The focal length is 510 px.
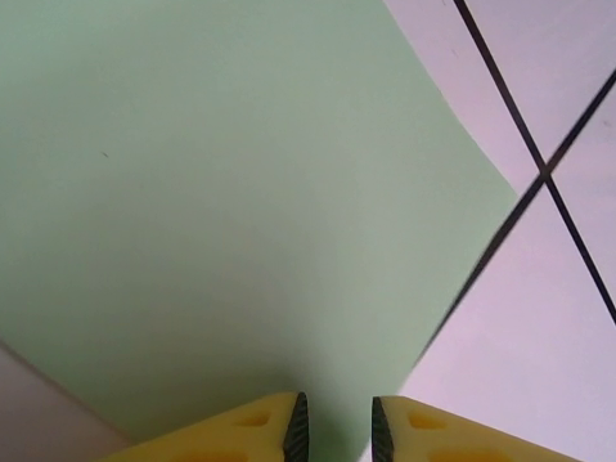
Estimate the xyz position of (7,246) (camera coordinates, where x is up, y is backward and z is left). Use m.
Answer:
(-0.002, -0.074, 0.043)

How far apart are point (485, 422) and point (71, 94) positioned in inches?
4.59

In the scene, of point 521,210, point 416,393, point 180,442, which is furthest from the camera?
point 521,210

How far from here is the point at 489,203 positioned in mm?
131

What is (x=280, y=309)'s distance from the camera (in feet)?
0.319

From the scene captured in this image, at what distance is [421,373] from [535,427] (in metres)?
0.049

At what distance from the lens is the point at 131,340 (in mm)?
83

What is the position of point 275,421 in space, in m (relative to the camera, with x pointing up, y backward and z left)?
(-0.029, -0.079, 0.005)

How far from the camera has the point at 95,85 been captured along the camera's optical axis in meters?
0.081

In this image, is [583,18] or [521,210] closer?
[521,210]

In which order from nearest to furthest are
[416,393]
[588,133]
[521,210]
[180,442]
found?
1. [180,442]
2. [416,393]
3. [521,210]
4. [588,133]

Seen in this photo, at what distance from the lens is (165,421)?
3.33 inches

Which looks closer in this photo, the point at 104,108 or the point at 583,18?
the point at 104,108

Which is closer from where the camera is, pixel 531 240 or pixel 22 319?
pixel 22 319

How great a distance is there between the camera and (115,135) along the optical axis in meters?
0.083

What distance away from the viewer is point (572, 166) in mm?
154

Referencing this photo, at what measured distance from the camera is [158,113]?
8.7 cm

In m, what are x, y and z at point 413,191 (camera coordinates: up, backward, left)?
(0.009, -0.117, -0.024)

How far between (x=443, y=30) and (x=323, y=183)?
55 millimetres

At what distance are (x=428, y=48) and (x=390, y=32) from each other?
0.041 ft

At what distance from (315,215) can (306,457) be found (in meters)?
0.047

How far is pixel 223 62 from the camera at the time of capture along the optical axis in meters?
0.093

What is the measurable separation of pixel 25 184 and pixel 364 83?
69mm
